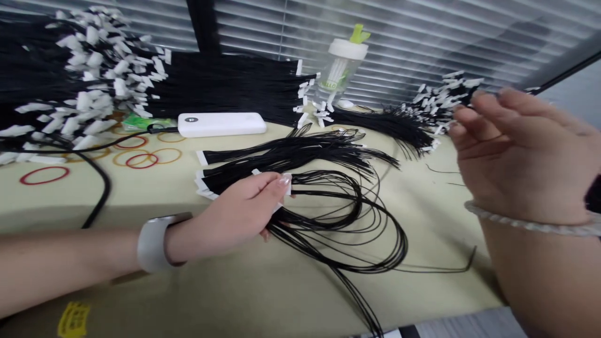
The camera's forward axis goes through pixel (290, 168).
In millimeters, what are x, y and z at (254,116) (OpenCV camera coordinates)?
(-73, -140, 315)

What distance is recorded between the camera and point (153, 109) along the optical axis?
0.917ft

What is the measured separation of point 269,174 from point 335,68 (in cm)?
41.3

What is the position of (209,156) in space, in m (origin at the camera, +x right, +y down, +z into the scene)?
(-0.126, -0.023, 0.242)

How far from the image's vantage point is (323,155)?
288mm

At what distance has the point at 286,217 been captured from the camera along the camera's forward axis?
0.518 feet

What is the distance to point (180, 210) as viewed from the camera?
0.17 meters

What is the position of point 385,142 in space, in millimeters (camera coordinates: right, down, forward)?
(229, -80, 368)

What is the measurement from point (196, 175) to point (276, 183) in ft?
0.42

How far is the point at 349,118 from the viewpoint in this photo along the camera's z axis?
15.19 inches

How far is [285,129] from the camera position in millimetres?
346

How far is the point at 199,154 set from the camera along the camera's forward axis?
0.23m

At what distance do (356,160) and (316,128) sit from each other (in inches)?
5.67

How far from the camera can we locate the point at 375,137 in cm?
37.8

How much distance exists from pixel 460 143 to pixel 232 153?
296 millimetres

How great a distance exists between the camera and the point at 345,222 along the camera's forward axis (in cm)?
18.4
